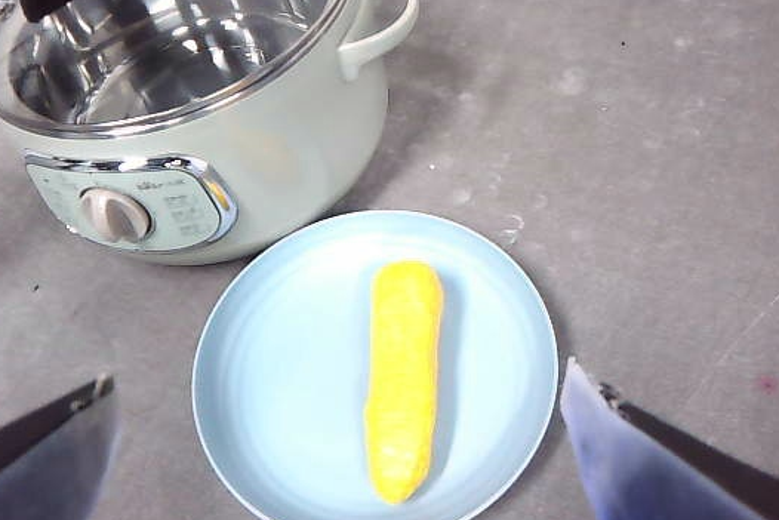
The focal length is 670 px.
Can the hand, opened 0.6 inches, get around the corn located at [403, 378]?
Nope.
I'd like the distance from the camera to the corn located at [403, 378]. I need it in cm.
About 34 centimetres.
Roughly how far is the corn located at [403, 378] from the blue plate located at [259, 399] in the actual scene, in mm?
About 89 millimetres.
